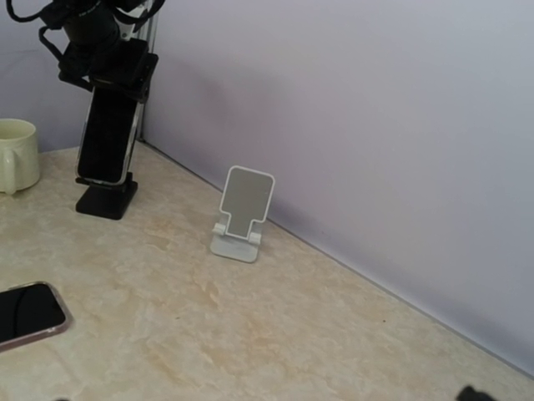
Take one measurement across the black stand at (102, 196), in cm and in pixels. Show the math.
Actual span ≈ 7.7 cm
Edges: (83, 196), (133, 196)
Apparent span = 133 - 83 = 50 px
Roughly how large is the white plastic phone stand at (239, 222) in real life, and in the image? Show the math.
Actual span ≈ 12.4 cm
Edges: (231, 257), (252, 170)
Apparent span = √((252 - 231)² + (257 - 170)²) = 89 px
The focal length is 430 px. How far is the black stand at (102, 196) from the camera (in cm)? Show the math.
Distance = focal length · actual span / apparent span = 430 · 7.7 / 50 = 66.2 cm
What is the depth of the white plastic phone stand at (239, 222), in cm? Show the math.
Distance = focal length · actual span / apparent span = 430 · 12.4 / 89 = 59.9 cm
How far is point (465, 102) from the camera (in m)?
0.503
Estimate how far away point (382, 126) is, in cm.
58.2
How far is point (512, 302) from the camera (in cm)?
51.3
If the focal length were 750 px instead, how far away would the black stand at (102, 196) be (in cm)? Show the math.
Distance = focal length · actual span / apparent span = 750 · 7.7 / 50 = 115.5 cm
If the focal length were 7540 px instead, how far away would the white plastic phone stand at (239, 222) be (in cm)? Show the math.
Distance = focal length · actual span / apparent span = 7540 · 12.4 / 89 = 1050.5 cm
